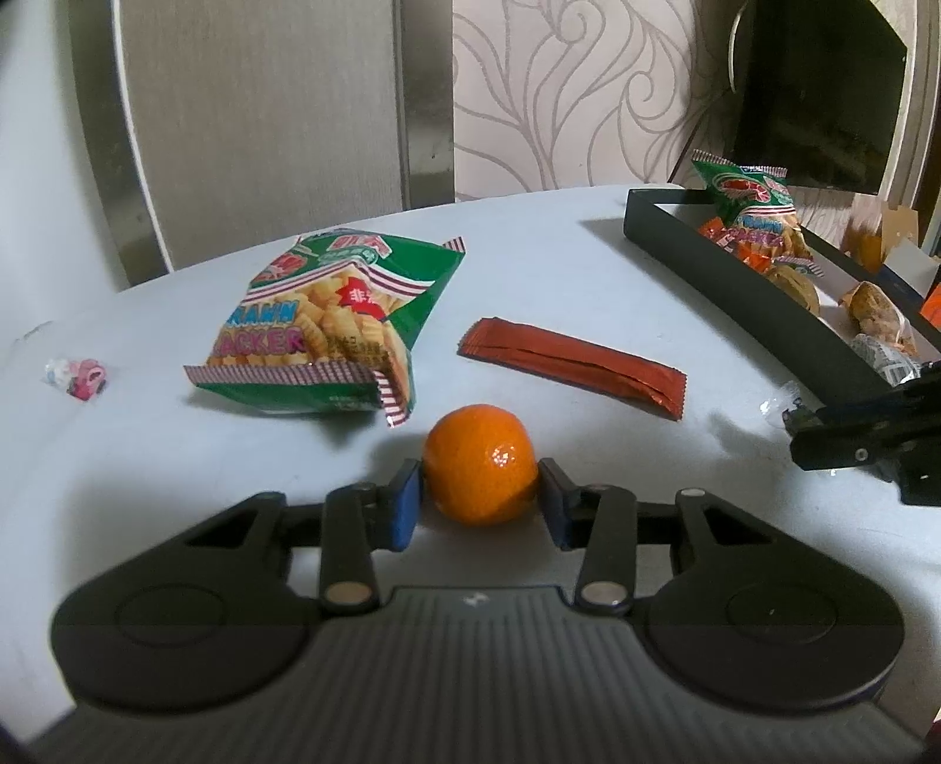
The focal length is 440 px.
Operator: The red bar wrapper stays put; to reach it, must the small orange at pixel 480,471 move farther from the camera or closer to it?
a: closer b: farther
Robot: b
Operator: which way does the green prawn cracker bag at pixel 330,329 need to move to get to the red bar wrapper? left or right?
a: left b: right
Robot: b
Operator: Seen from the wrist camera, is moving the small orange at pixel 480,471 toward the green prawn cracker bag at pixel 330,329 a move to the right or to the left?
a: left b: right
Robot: a
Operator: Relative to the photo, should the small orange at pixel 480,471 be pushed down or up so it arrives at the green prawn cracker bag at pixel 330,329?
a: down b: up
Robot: b
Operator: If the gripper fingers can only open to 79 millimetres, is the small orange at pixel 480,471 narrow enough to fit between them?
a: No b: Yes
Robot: b
